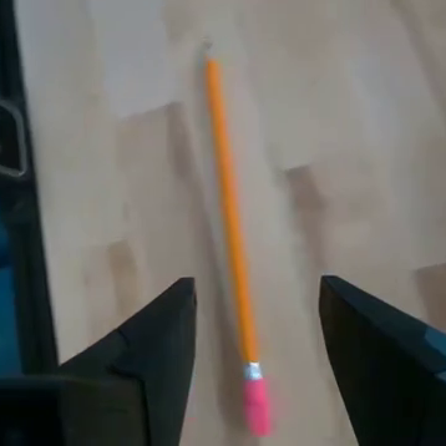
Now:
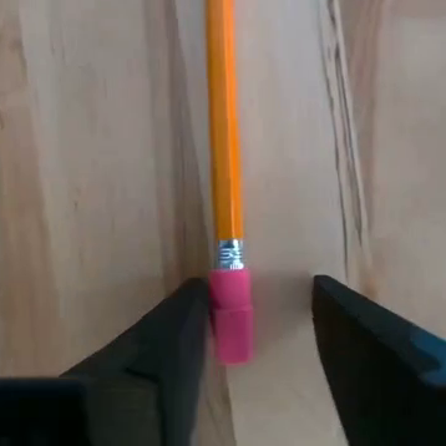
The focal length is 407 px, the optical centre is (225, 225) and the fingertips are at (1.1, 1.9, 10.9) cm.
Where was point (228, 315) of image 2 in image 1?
[255, 408]
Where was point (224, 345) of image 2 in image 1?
[255, 428]
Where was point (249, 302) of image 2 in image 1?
[267, 398]
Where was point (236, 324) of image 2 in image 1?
[260, 415]
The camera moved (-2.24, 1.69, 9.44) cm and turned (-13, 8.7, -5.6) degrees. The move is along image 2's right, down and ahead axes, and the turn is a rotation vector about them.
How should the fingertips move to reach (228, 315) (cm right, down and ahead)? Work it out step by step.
In image 1: (255, 408)
Lens distortion: small
Without the rotation = (255, 408) rotated by (13, -8.7, 5.6) degrees = (181, 305)
Disparity in x = 181 - 228 = -47 px
Pixels from centre = 181 - 225 = -44 px
Depth = (focal length * move right - pixels from centre * move ahead) / disparity = (407 * (-2.24) - (-44) * 9.44) / (-47) = (-911.68 - (-415.36)) / (-47) = -496.32 / (-47) = 10.6 cm
Right of the camera = (x - centre x) * depth / focal length = (228 - 225) * 10.6 / 407 = 0.1 cm
Down from the camera = (y - centre y) * depth / focal length = (315 - 225) * 10.6 / 407 = 2.3 cm
From the fingertips = (right, down, depth) - fingertips = (0.1, 2.3, 10.6) - (1.1, 1.9, 10.9) = (-1.0, 0.4, -0.3) cm
Would the fingertips close on that exact spot? yes
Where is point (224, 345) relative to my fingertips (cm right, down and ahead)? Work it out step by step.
In image 1: (255, 428)
Lens distortion: small
Without the rotation = (255, 428) rotated by (13, -8.7, 5.6) degrees = (179, 322)
Disparity in x = 179 - 224 = -45 px
Pixels from centre = 179 - 225 = -46 px
Depth = (focal length * move right - pixels from centre * move ahead) / disparity = (407 * (-2.24) - (-46) * 9.44) / (-45) = (-911.68 - (-434.24)) / (-45) = -477.44 / (-45) = 10.6 cm
Right of the camera = (x - centre x) * depth / focal length = (224 - 225) * 10.6 / 407 = 0.0 cm
Down from the camera = (y - centre y) * depth / focal length = (345 - 225) * 10.6 / 407 = 3.1 cm
From the fingertips = (right, down, depth) - fingertips = (0.0, 3.1, 10.6) - (1.1, 1.9, 10.9) = (-1.1, 1.2, -0.3) cm
Would the fingertips close on that exact spot? maybe
